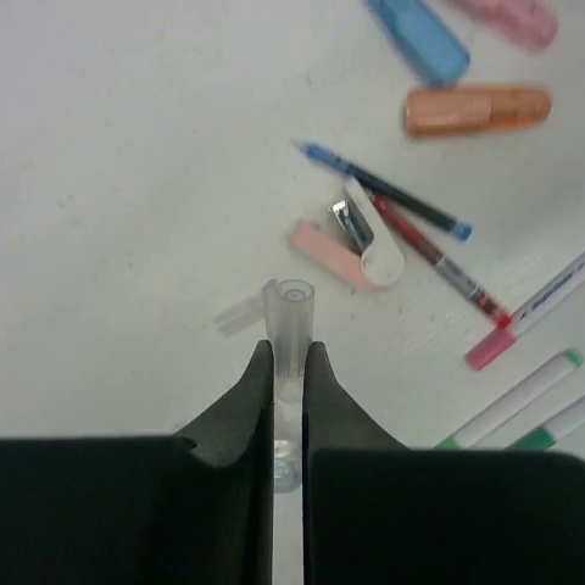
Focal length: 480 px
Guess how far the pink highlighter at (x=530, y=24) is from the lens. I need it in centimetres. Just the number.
28.7

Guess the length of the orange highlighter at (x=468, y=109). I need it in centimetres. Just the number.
9.2

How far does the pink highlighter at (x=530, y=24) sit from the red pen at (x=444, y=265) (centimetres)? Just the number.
15.5

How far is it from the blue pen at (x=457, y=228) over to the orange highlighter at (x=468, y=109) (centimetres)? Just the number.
7.2

